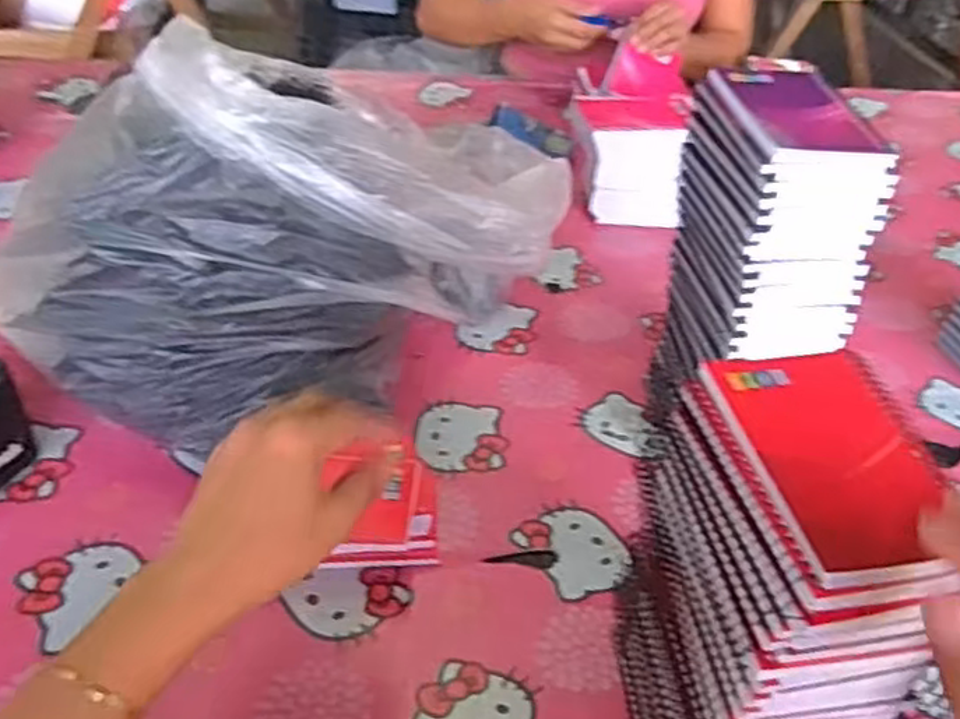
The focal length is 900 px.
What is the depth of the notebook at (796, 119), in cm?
58.7
